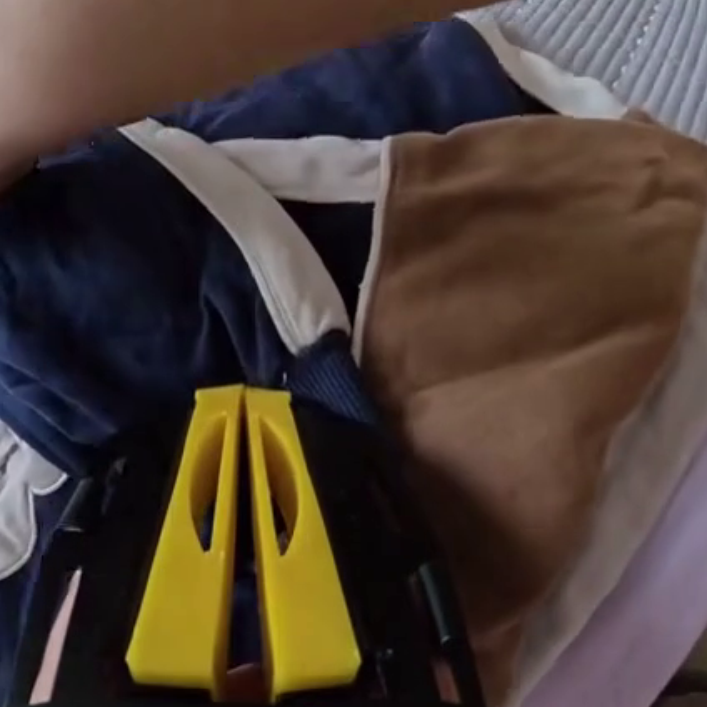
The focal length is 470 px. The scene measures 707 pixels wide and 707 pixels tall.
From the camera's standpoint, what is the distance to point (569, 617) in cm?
13.1

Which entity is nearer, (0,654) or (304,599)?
(304,599)

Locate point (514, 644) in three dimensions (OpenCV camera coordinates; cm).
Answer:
(5.1, 8.4, 12.0)

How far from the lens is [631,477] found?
0.471 feet

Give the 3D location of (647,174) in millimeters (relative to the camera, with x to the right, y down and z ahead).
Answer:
(115, -68, 158)

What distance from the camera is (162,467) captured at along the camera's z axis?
0.09 m

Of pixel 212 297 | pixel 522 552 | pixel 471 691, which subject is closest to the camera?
pixel 471 691

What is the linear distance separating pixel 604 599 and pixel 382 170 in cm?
17.3

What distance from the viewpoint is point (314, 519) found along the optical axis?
8.3 centimetres

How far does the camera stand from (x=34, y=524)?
161 mm

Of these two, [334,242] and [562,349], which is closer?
[562,349]

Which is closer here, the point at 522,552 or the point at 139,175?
the point at 522,552

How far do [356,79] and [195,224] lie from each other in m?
0.11

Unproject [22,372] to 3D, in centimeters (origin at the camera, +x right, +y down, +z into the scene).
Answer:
(-14.9, 0.7, 17.8)

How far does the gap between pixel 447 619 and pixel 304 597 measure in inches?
0.96

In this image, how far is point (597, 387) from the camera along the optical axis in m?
0.14

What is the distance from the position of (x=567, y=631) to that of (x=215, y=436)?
0.13m

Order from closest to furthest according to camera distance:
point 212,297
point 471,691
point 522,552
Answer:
1. point 471,691
2. point 522,552
3. point 212,297

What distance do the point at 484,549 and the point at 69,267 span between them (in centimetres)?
21.1

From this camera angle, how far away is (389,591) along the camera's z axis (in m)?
0.07

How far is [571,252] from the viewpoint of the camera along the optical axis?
155 millimetres

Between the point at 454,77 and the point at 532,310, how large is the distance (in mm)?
117

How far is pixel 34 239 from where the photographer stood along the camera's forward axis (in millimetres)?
203
